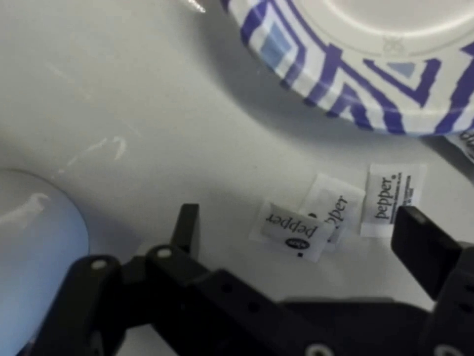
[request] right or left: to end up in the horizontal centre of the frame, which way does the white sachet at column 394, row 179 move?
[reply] left
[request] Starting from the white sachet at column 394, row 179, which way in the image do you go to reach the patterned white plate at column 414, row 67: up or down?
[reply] up
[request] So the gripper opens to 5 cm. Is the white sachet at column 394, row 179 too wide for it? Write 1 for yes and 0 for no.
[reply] 0
